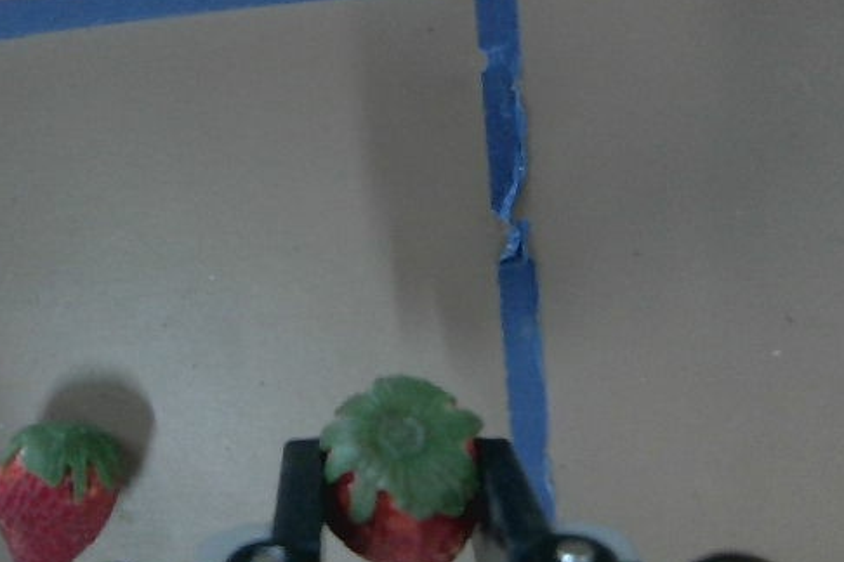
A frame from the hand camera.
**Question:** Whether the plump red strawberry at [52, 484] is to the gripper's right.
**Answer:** Nope.

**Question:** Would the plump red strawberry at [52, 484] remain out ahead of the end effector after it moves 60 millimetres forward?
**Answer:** Nope.

